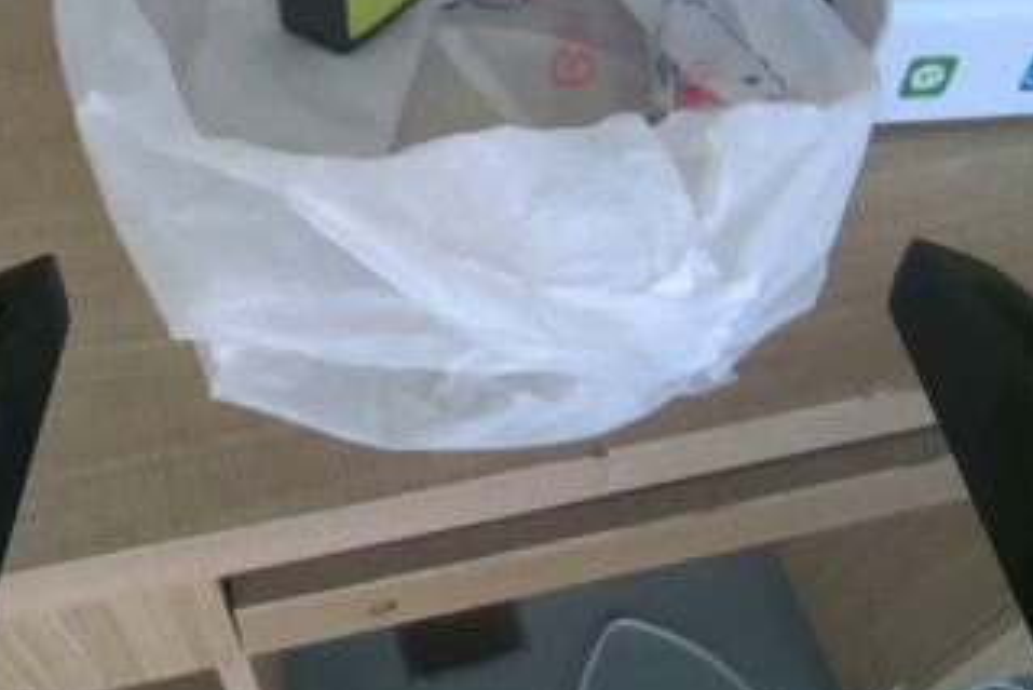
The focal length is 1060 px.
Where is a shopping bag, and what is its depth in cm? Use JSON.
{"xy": [454, 215], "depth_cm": 22.8}
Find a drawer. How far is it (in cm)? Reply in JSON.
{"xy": [636, 542], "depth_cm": 41.4}
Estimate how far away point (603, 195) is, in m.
0.228
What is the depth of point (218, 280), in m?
0.264
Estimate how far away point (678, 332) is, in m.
0.247
